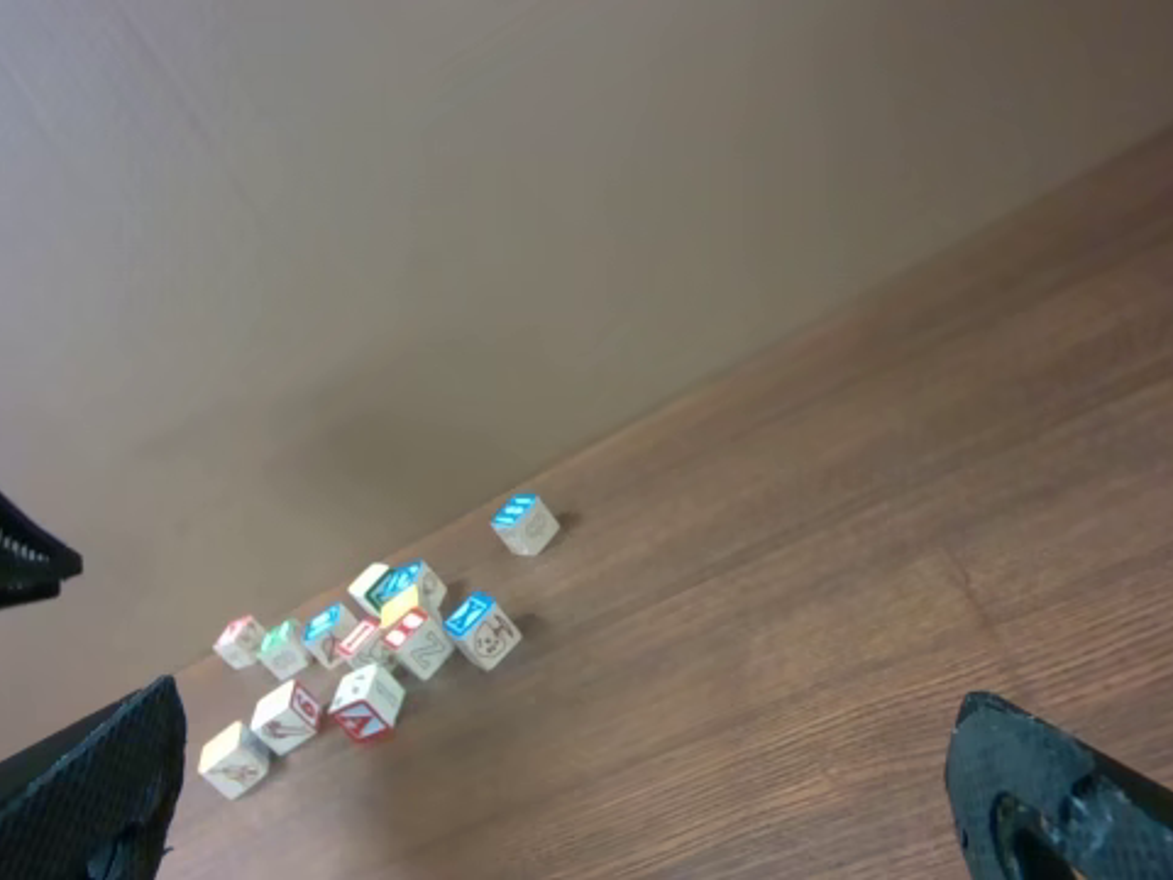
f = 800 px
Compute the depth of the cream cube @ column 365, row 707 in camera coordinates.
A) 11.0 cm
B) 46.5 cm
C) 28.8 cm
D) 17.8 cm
B)
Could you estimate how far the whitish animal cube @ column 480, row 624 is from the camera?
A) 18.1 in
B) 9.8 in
A)
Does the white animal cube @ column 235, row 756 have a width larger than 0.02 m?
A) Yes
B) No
A)
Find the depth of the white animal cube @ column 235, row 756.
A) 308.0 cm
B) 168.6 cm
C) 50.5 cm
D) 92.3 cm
C)
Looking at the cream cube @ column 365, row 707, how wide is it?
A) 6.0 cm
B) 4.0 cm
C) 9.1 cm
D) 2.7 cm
B)
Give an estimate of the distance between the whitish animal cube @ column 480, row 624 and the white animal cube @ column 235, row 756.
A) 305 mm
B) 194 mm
B)
